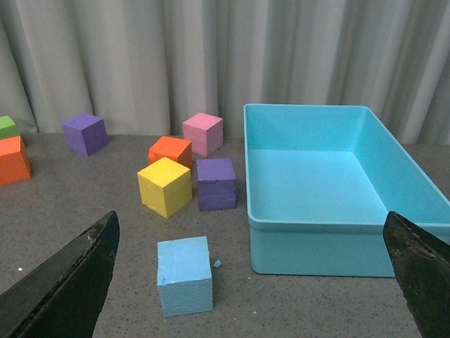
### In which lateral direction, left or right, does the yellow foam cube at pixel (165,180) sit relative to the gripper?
left

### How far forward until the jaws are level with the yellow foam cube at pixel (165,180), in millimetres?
313 millimetres

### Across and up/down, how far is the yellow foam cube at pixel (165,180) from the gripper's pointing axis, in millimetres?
left: 88 millimetres; down: 211 millimetres

